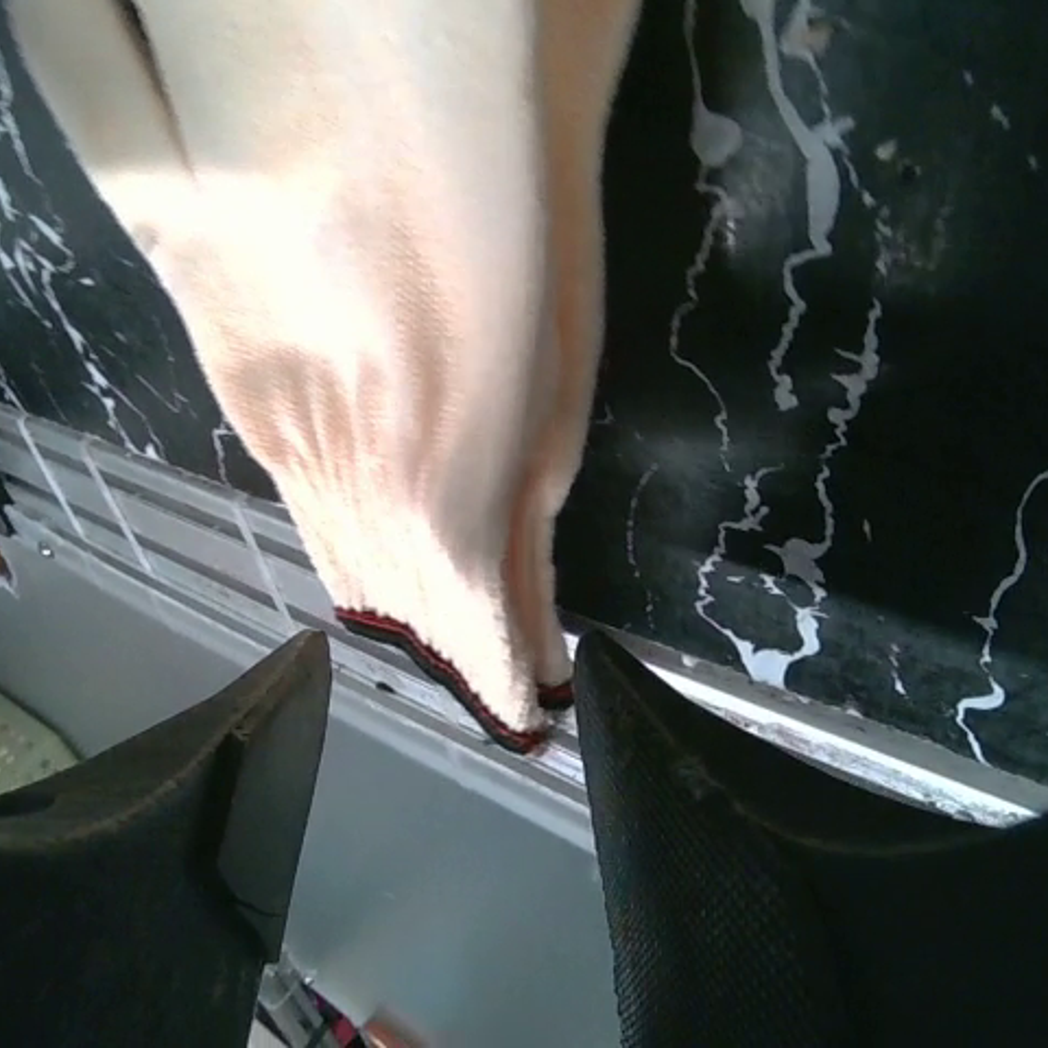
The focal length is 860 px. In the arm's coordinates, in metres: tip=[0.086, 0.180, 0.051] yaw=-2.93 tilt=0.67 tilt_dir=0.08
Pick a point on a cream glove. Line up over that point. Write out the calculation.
Cream glove: pixel (356, 186)
Spot straight below the gripper: (486, 611)
Gap right in the picture ≈ -0.040 m
Gap up in the picture ≈ 0.062 m
Picture right, in the arm's axes = (cos(yaw), sin(yaw)) = (cos(-2.93), sin(-2.93)) = (-0.978, -0.210)
Picture up, in the arm's axes = (-sin(yaw), cos(yaw)) = (0.210, -0.978)
Move = gap right × picture right + gap up × picture up = -0.040 × (-0.978, -0.210) + 0.062 × (0.210, -0.978) = (0.052, -0.052) m
Target = tip + move = (0.086, 0.180) + (0.052, -0.052) = (0.138, 0.128) m
Length of the move = √(0.052² + (-0.052)²) = 0.074 m
Lined up before the move (within 0.02 m)? 0.074 ≥ 0.02, so no
